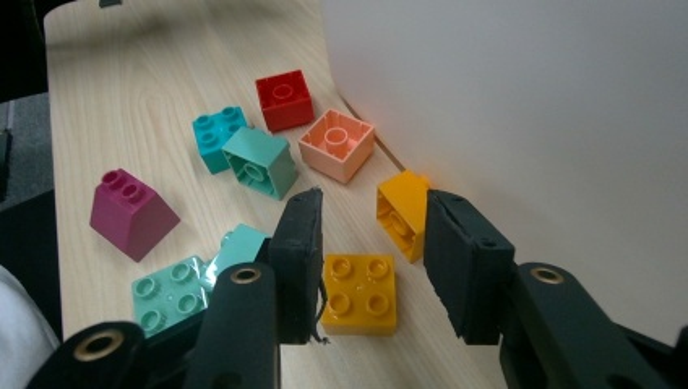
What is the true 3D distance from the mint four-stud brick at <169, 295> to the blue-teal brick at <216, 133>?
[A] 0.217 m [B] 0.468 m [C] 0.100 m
C
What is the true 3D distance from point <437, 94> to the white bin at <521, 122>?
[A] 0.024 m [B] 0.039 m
B
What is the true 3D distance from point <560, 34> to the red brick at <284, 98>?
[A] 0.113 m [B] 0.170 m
B
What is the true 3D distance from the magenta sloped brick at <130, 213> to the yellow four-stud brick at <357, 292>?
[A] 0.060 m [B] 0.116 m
B
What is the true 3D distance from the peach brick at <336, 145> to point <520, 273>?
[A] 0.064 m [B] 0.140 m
B
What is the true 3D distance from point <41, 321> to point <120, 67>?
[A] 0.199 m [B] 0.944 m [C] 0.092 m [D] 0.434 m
A
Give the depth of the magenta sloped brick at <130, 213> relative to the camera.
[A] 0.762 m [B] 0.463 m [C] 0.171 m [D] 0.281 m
C
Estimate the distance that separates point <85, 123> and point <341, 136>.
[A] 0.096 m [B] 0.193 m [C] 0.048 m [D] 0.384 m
B
